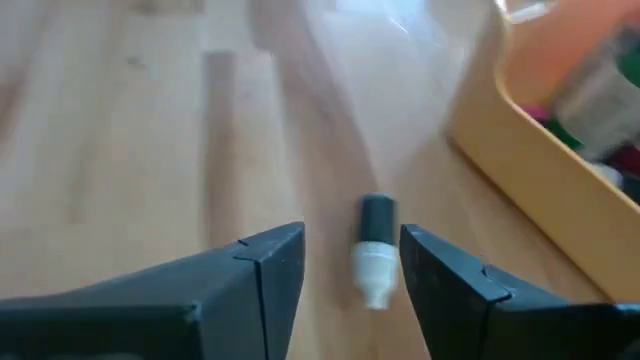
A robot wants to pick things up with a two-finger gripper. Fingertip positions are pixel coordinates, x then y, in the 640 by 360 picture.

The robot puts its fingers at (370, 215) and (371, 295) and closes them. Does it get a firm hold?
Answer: No

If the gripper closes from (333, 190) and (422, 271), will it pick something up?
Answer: Yes

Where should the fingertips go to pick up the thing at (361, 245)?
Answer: [[329, 246], [411, 259]]

